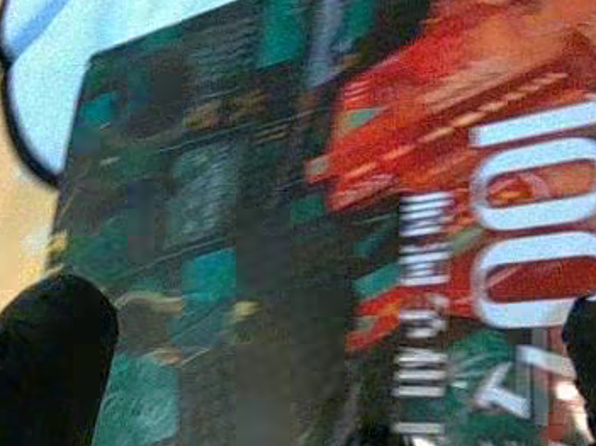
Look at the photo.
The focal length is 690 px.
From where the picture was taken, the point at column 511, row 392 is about 118 mm away.
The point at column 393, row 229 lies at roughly 140 mm from the camera.
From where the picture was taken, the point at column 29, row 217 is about 220 mm away.
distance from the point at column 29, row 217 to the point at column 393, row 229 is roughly 132 mm
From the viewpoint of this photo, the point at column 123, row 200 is 188 mm away.
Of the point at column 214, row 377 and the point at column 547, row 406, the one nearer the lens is the point at column 547, row 406.
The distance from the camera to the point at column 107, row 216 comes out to 189 mm.
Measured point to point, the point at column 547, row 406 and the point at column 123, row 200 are 122 mm apart.
